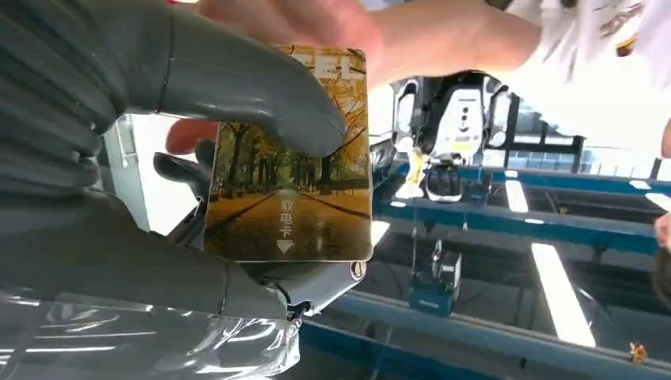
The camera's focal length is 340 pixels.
What's the depth of pixel (475, 133) in this frame (feet)? Just the number. Answer: 6.1
dist pixel (447, 126) to pixel (475, 133) (feet)? Just the number. Answer: 0.6
Tell me how far into the scene pixel (447, 126) sits, measured from the camera. Use feet. Just the number. Answer: 6.0
